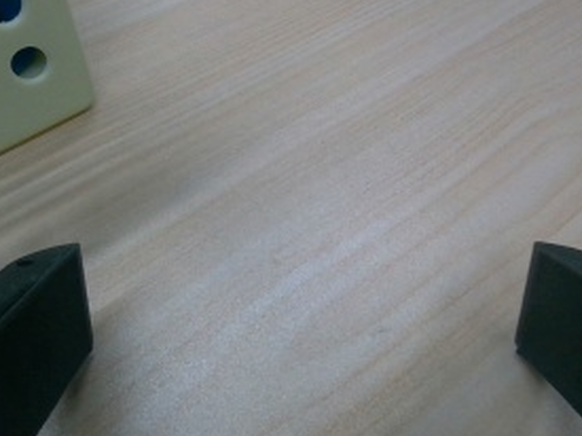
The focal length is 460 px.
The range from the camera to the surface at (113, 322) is 0.10 metres.
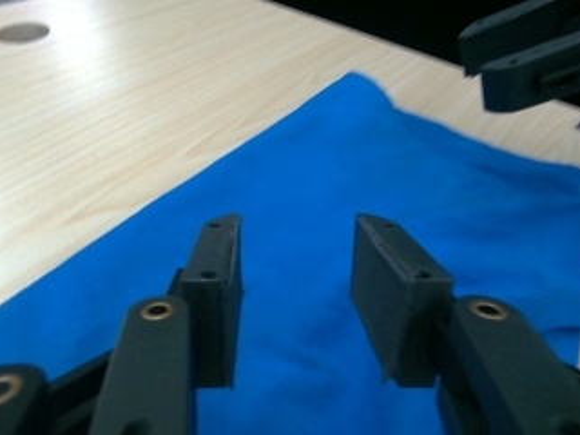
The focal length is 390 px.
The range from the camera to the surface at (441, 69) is 0.39 metres.
